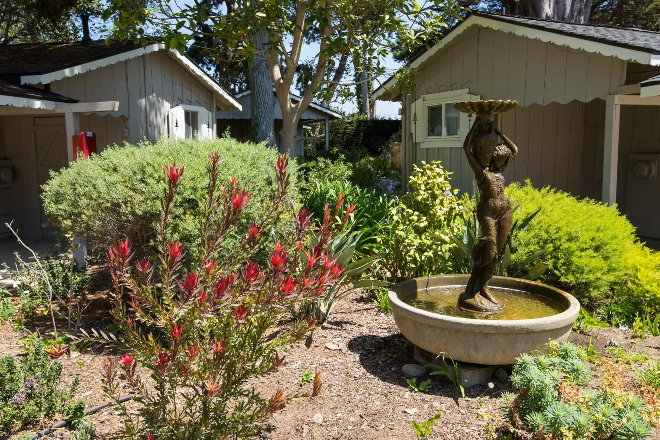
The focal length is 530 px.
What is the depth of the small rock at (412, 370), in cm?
389.6
